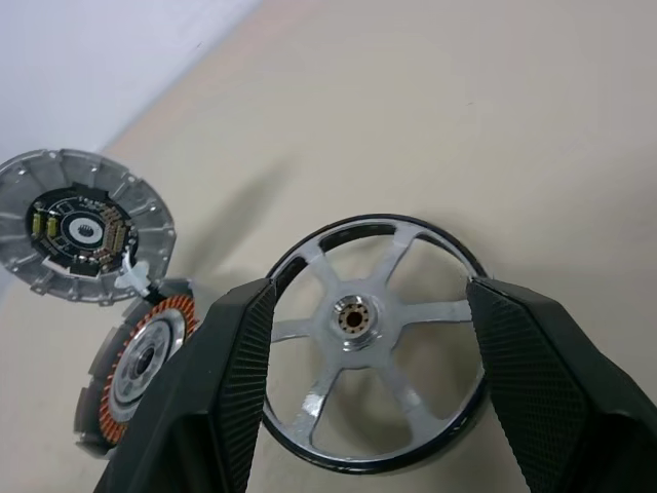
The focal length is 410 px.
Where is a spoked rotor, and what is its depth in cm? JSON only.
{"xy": [356, 324], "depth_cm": 13.6}
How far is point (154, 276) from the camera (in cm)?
23.3
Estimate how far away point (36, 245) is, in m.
0.214
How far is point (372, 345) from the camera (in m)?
0.131
